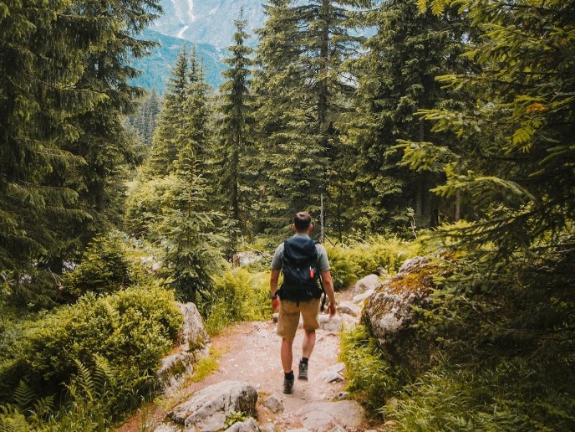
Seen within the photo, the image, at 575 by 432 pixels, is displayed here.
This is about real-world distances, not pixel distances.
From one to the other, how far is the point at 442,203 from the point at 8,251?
14.3 meters

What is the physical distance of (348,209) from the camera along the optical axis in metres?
18.0

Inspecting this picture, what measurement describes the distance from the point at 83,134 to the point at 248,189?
8070mm

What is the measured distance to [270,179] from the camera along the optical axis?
18.9 metres

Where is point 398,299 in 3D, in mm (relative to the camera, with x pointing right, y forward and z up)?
(1672, 5612, -1254)

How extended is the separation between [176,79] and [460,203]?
37617mm

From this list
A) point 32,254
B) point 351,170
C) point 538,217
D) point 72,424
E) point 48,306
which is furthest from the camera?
point 351,170

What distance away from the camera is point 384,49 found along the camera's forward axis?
562 inches

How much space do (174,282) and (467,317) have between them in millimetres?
6862

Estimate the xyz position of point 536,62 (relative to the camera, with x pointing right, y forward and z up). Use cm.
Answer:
(220, 327, 136)

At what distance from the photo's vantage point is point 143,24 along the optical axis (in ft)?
48.3

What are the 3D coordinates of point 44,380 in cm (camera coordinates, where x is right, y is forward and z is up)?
(-383, 602, -259)

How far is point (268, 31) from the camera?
1997cm

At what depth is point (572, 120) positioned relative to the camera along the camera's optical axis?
3.20 m

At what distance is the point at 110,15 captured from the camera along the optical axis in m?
13.5

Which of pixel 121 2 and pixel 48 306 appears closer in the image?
pixel 48 306

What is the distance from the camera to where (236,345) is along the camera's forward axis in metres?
7.99

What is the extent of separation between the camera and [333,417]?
16.0 ft

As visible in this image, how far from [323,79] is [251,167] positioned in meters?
5.54

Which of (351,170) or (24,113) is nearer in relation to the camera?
(24,113)

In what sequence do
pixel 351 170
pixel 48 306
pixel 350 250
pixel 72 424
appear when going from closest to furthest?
pixel 72 424 < pixel 48 306 < pixel 350 250 < pixel 351 170

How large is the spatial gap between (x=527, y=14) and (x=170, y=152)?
34.7m

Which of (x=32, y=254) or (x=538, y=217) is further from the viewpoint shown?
(x=32, y=254)
